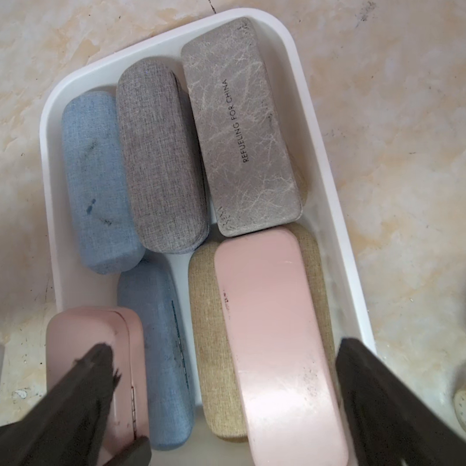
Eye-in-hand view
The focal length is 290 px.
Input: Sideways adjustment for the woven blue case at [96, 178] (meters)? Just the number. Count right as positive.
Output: -0.119
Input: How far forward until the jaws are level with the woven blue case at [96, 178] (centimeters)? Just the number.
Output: 19.2
